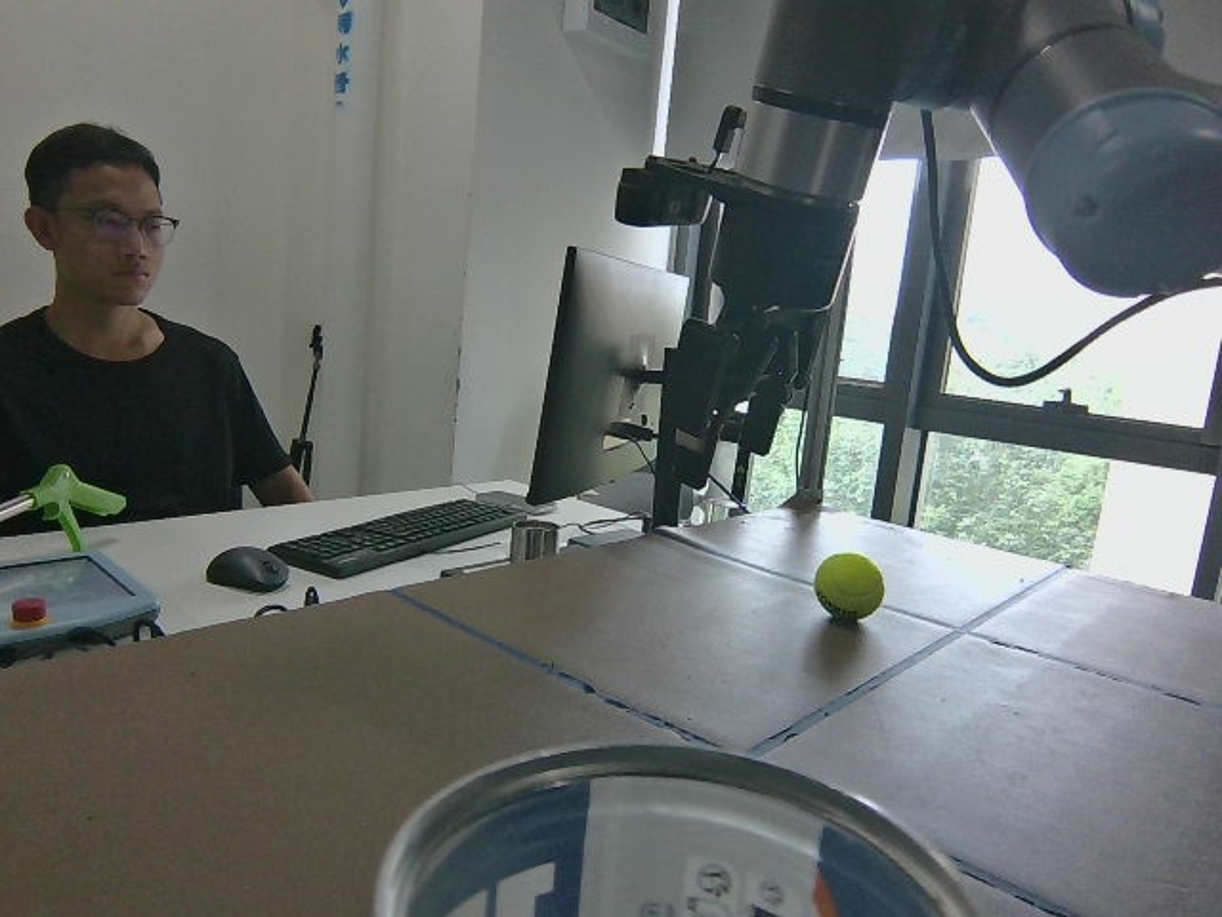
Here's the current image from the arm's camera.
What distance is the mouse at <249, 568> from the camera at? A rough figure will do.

Around 43 inches.

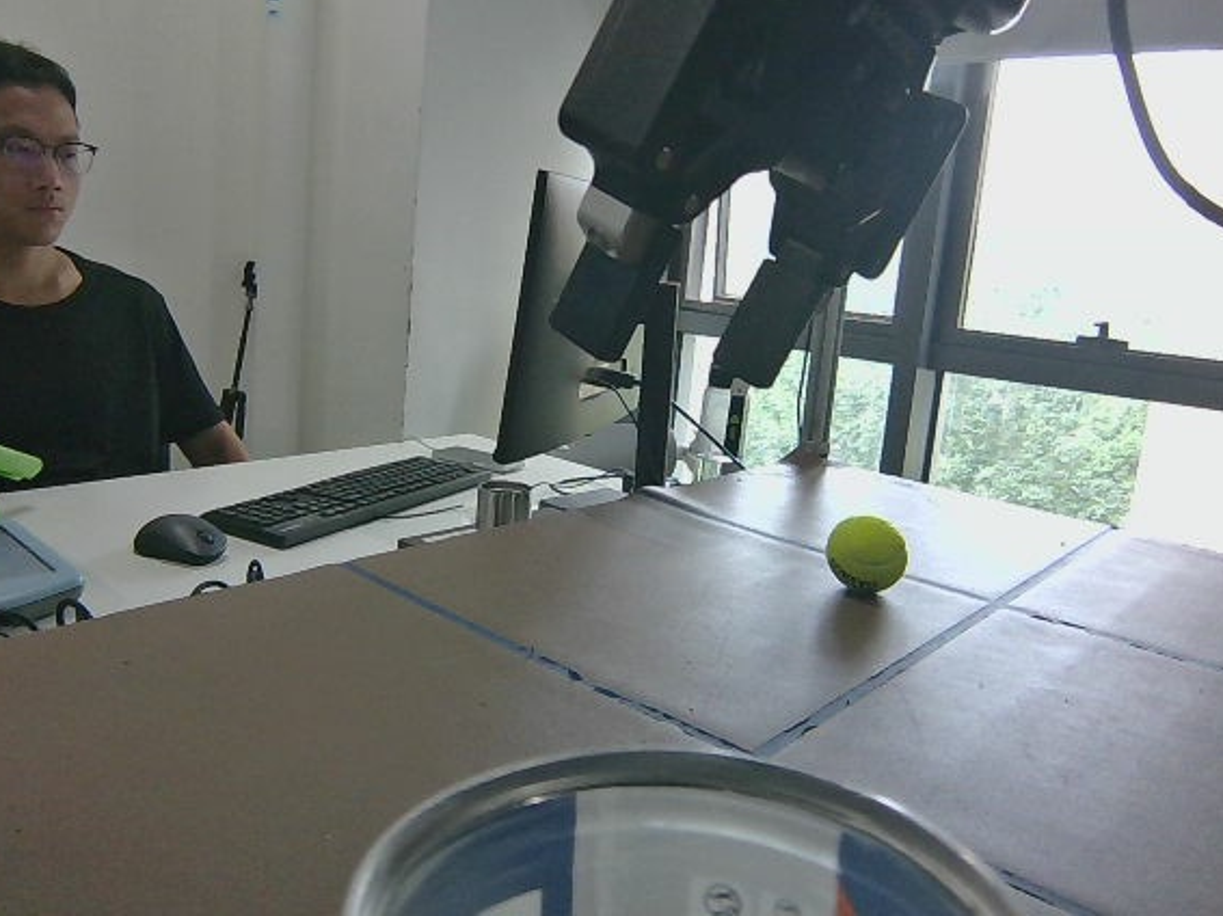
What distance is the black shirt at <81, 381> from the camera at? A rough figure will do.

Around 58 inches.

